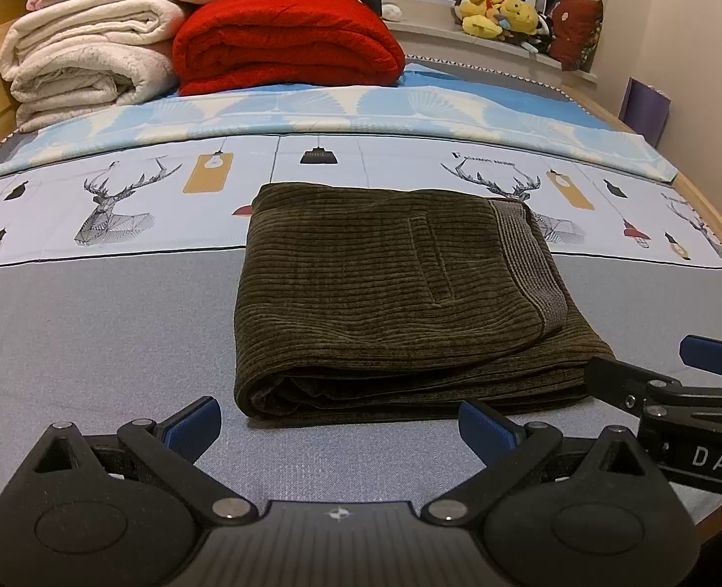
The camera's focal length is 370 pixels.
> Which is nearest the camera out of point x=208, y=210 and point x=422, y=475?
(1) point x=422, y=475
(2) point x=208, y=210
1
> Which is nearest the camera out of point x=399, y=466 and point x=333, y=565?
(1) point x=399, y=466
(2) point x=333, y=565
2
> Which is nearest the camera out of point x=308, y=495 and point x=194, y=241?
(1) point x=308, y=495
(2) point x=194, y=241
1
